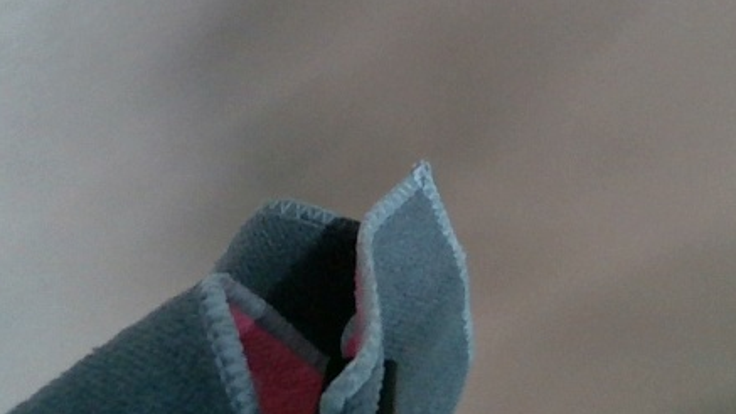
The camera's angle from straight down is 39 deg.
